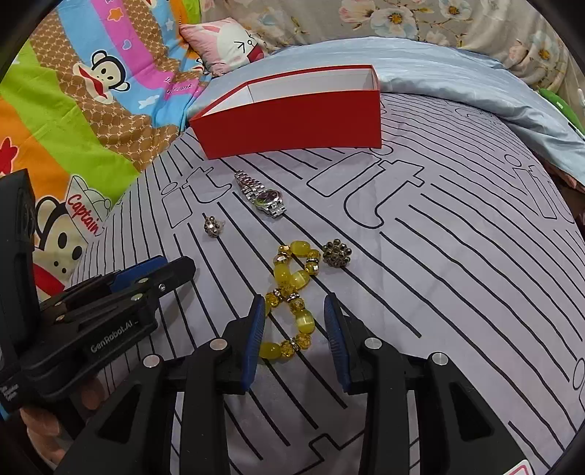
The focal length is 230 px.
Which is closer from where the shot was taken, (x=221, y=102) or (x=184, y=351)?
(x=184, y=351)

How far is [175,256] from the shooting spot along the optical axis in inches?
7.35

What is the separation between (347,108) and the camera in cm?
18.3

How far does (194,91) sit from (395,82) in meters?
0.527

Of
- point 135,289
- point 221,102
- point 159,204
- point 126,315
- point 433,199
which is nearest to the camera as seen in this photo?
point 126,315

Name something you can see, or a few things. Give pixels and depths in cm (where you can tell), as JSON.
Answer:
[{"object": "smooth pale blue quilt", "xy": [420, 61]}, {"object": "watch", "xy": [263, 197], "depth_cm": 19.3}, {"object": "small brooch", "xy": [212, 227], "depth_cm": 18.4}, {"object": "bracelet", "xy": [290, 292]}, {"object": "box", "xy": [292, 117], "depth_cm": 20.6}]

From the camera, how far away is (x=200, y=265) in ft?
0.569

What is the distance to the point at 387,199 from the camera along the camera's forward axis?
0.168 m

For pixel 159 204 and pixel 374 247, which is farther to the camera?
pixel 159 204

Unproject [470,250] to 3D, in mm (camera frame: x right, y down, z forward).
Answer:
(123, 3, 123)

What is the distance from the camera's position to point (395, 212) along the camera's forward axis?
158mm

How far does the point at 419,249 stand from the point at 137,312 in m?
0.169

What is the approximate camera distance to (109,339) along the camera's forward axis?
68 mm

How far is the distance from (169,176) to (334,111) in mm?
246

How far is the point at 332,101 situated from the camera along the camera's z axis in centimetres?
18.1

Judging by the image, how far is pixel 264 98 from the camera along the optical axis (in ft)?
1.158

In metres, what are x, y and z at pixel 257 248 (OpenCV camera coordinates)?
(-0.027, 0.002, 0.170)

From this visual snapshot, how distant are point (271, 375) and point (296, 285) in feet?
0.188
